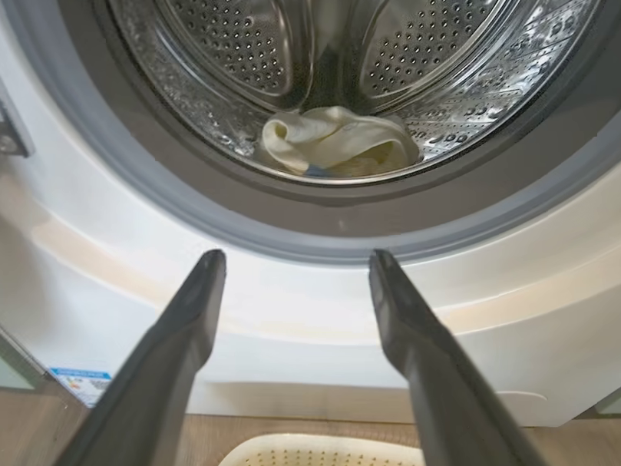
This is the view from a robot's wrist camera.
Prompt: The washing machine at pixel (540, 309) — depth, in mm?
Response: The washing machine at pixel (540, 309) has a depth from the camera of 281 millimetres.

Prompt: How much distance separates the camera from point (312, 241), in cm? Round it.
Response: The z-distance from the camera to point (312, 241) is 26 centimetres.

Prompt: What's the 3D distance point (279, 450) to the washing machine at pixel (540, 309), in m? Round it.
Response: The real-world distance between point (279, 450) and the washing machine at pixel (540, 309) is approximately 0.27 metres.

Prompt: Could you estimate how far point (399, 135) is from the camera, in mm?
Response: Along the camera's viewing axis, point (399, 135) is 371 millimetres out.

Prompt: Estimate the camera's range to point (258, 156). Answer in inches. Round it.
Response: Point (258, 156) sits 13 inches from the camera.

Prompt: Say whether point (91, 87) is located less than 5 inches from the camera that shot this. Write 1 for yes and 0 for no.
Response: 0

